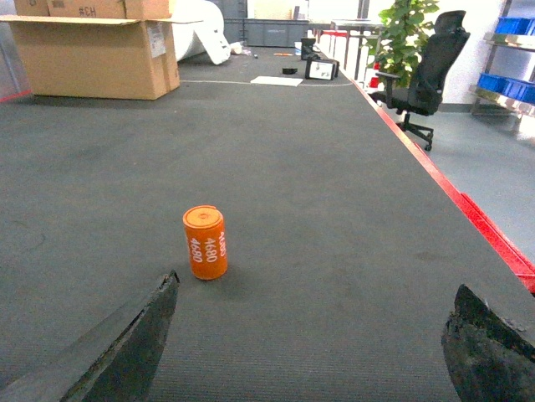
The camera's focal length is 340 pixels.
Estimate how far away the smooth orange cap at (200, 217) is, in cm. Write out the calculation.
Real span: about 4.4 cm
Opposite edges: (183, 217), (221, 217)
Span in the image = 221 - 183 = 38 px
Depth = focal length * real span / span in the image = 340 * 4.4 / 38 = 39.4 cm
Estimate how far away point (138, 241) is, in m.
0.47
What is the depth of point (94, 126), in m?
0.92
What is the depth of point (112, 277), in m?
0.41
